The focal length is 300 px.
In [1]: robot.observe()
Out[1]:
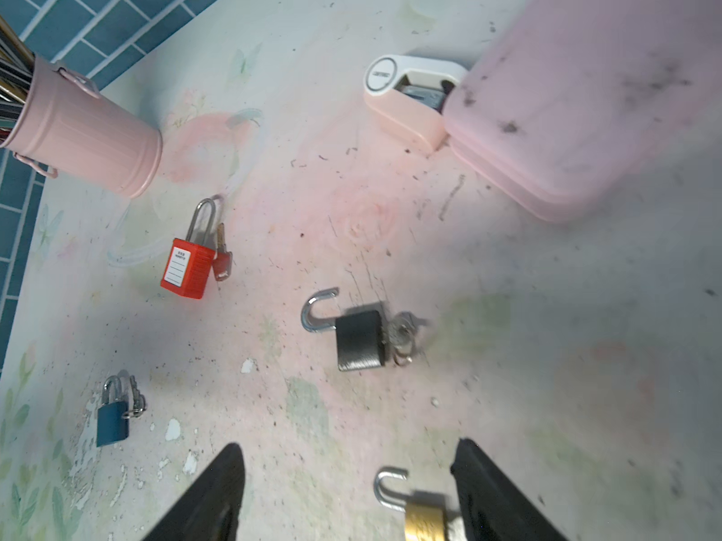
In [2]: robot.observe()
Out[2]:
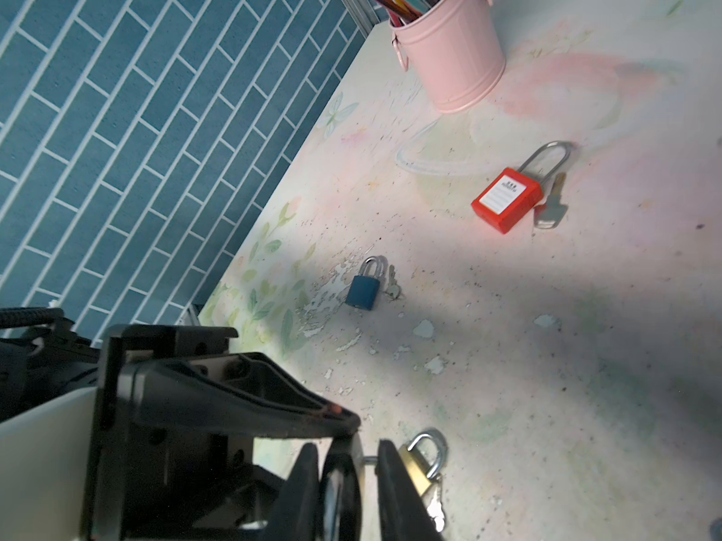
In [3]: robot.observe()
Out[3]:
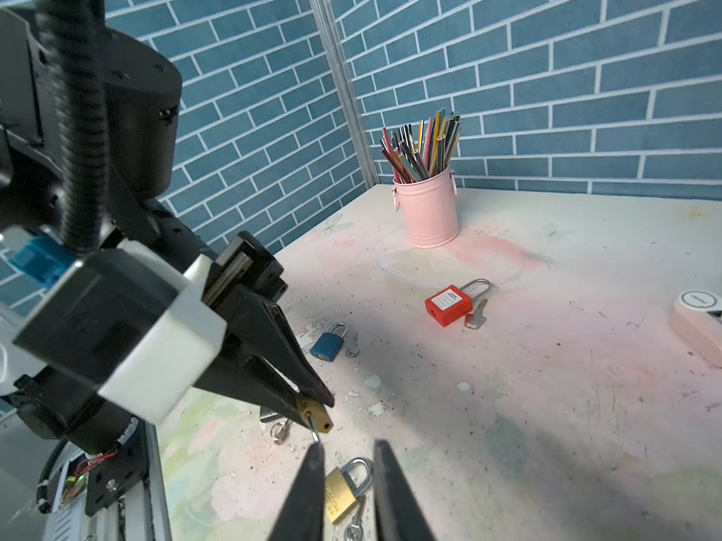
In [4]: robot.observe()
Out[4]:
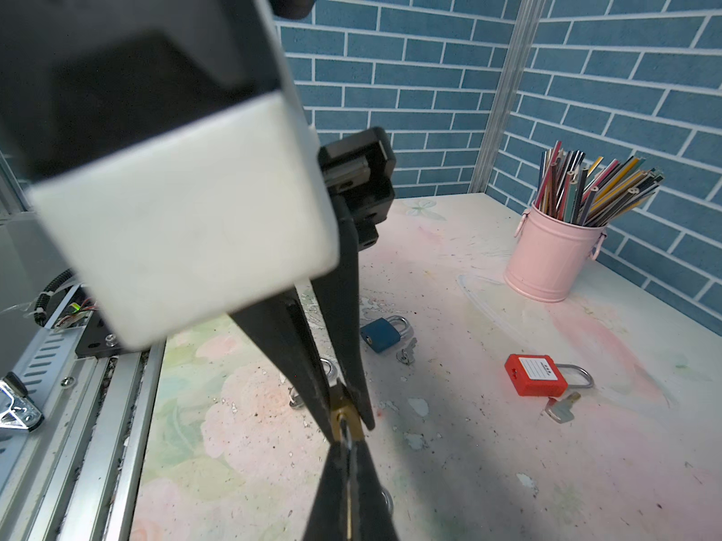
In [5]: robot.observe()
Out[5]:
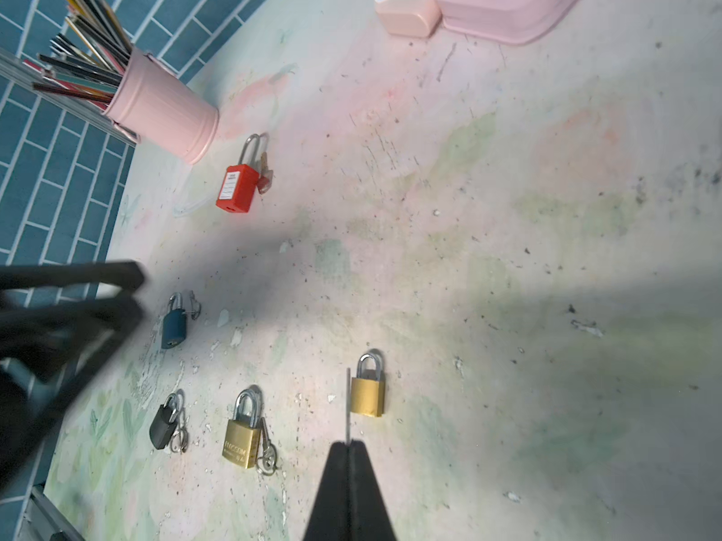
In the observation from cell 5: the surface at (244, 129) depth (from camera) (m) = 0.396
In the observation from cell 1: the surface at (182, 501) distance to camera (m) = 0.067
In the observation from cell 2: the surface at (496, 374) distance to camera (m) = 0.247
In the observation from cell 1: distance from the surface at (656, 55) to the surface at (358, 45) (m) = 0.191
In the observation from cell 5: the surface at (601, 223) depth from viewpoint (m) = 0.151
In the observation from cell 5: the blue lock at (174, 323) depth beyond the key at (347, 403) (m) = 0.142
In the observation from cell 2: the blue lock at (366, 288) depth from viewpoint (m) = 0.354
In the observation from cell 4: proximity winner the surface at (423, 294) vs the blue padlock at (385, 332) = blue padlock at (385, 332)
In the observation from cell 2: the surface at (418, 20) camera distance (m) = 0.321
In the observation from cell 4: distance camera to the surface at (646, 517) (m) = 0.250
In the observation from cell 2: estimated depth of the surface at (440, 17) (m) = 0.318
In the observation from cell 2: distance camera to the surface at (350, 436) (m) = 0.104
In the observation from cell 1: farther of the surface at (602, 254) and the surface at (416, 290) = surface at (416, 290)
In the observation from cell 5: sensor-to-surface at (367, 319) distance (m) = 0.209
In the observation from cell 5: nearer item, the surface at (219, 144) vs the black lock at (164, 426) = black lock at (164, 426)
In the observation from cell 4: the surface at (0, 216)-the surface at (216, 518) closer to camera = surface at (216, 518)
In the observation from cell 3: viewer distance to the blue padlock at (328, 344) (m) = 0.415
